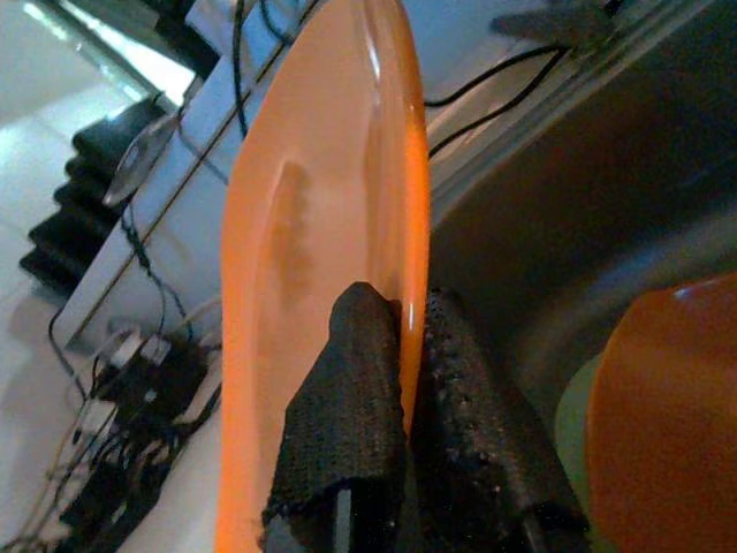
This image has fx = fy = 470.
In camera coordinates, the spot at pixel (x=252, y=297) has a depth of 8.7 inches.
Of the spot at pixel (x=283, y=72) and the spot at pixel (x=176, y=490), the more remote from the camera is the spot at pixel (x=176, y=490).
The camera sees the spot at pixel (x=83, y=535) at a depth of 20.9 inches.
